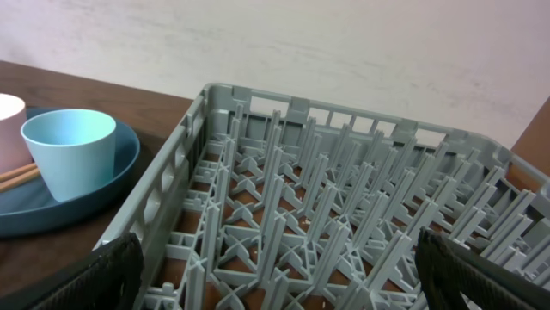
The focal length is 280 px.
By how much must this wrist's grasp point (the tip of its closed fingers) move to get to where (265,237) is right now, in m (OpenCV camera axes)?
(-0.008, 0.054, 0.204)

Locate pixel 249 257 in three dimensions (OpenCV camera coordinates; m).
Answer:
(-0.023, 0.104, 0.281)

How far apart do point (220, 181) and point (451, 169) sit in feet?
1.442

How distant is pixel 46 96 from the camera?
491 millimetres

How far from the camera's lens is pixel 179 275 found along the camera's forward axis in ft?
0.844

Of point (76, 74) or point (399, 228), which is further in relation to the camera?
point (76, 74)

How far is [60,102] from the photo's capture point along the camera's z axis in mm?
480

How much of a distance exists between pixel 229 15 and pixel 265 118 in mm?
220

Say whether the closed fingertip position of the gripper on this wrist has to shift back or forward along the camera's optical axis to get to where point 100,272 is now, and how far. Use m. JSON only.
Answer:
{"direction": "back", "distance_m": 0.019}

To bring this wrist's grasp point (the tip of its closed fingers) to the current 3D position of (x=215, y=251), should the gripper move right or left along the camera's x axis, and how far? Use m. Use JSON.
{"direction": "left", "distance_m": 0.055}

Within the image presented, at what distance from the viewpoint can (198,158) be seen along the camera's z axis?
15.17 inches

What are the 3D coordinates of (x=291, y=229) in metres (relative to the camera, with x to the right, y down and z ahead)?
(0.022, 0.088, 0.324)

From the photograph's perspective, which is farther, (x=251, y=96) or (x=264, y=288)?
(x=251, y=96)

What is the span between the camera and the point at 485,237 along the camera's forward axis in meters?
0.386

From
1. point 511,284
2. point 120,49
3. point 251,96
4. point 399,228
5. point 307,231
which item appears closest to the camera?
point 511,284

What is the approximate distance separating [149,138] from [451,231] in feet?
1.458

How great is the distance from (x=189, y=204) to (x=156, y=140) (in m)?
0.163

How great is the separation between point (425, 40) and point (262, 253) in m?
0.509

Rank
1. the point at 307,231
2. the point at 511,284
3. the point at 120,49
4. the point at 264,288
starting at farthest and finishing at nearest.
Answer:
the point at 120,49 → the point at 307,231 → the point at 264,288 → the point at 511,284

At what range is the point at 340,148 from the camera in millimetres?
450

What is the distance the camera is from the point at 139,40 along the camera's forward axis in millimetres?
547

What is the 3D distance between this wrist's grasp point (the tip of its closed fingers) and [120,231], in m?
0.118

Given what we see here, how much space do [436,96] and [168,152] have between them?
55.6 centimetres

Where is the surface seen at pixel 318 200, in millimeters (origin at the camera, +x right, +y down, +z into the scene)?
(60, 60, 362)

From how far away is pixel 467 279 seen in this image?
0.066 meters

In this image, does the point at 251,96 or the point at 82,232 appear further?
the point at 251,96

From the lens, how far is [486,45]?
525 millimetres
